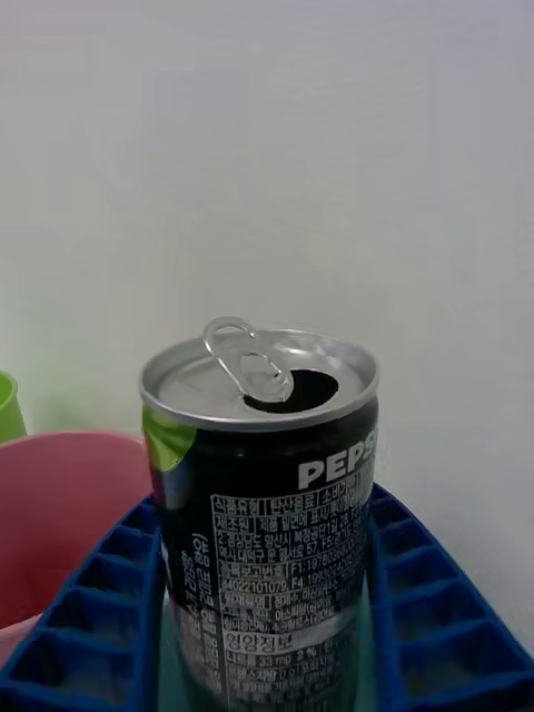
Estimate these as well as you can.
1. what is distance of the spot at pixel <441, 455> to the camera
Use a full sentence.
From where the picture was taken, the spot at pixel <441, 455> is about 0.278 meters away.
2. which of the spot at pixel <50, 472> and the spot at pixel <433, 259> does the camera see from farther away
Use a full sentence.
In terms of distance to the camera, between the spot at pixel <50, 472> and the spot at pixel <433, 259> the larger belongs to the spot at pixel <50, 472>.
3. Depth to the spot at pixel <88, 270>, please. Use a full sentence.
Looking through the camera, the spot at pixel <88, 270> is about 0.349 meters away.
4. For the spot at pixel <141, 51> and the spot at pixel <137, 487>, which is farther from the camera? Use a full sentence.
Out of the spot at pixel <141, 51> and the spot at pixel <137, 487>, the one further from the camera is the spot at pixel <137, 487>.
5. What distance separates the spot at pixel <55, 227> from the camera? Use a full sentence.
The estimated depth of the spot at pixel <55, 227> from the camera is 0.347 meters.
